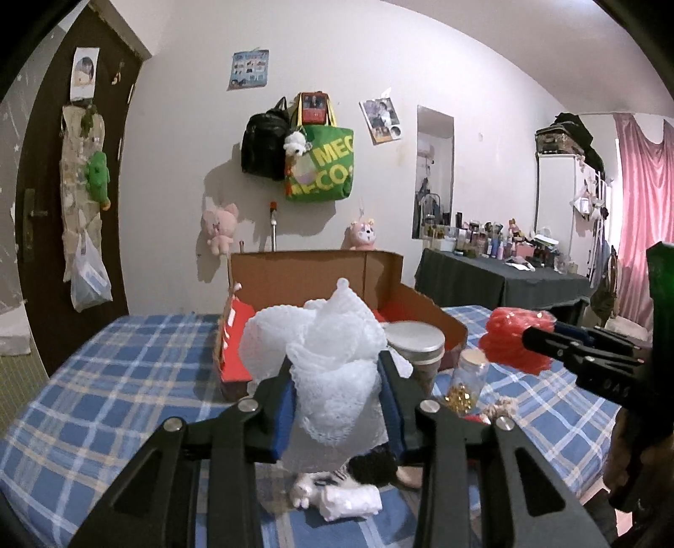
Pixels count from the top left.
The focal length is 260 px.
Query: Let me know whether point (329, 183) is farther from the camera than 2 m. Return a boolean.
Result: False
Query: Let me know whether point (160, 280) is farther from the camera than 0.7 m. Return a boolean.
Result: True
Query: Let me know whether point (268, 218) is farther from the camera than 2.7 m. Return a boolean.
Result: False
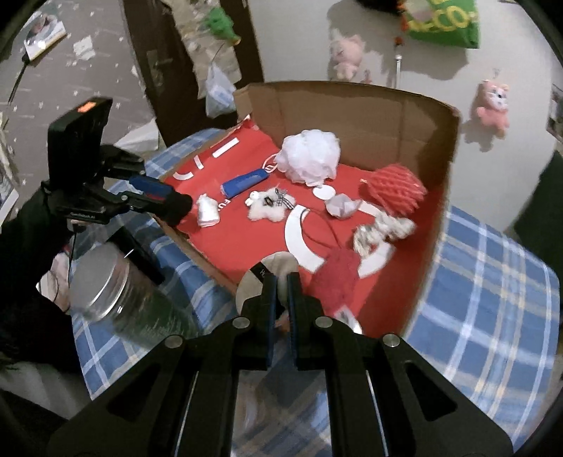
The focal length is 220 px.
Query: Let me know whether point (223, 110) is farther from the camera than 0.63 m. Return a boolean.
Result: True
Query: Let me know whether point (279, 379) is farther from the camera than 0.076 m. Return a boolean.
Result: True
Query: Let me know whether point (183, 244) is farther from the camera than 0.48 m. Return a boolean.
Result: False
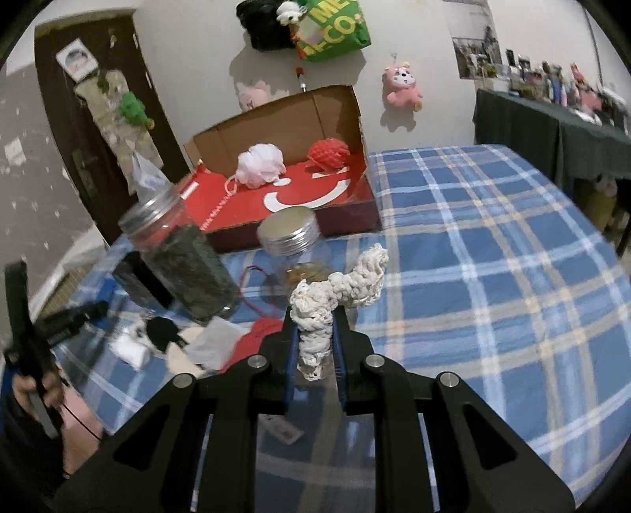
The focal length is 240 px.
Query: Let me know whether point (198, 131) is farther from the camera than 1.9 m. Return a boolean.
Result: False
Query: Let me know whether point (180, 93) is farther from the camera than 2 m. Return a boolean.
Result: False
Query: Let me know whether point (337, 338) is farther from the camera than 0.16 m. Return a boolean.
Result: False
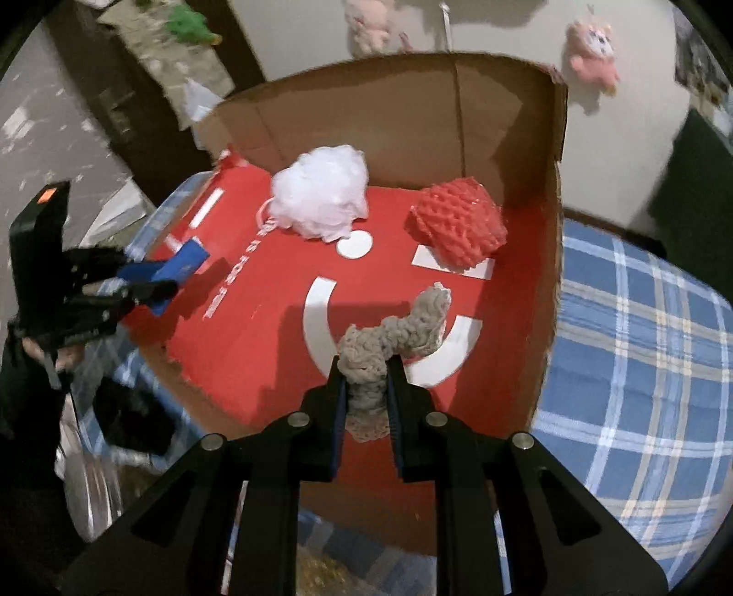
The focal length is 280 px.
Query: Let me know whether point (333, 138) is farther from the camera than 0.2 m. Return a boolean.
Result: True
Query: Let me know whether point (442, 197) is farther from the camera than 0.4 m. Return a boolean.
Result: False
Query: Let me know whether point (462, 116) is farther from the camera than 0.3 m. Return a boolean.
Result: False
